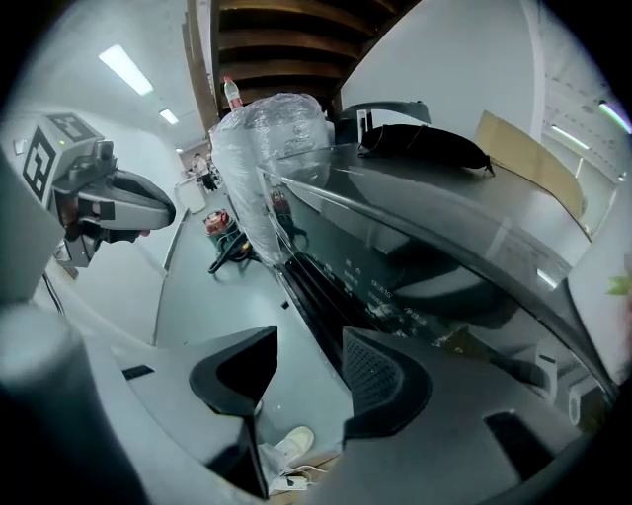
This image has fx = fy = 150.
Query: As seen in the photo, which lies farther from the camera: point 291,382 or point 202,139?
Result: point 202,139
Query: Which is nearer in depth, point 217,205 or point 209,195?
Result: point 217,205
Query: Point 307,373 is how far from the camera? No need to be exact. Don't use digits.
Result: sixty-six centimetres
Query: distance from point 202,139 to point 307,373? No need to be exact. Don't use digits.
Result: five hundred sixty-four centimetres
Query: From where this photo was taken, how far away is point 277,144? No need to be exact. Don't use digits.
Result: fifty-two centimetres
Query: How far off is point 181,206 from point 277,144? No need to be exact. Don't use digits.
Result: three hundred twenty-eight centimetres
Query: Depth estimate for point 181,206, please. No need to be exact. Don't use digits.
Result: two hundred thirty-nine centimetres
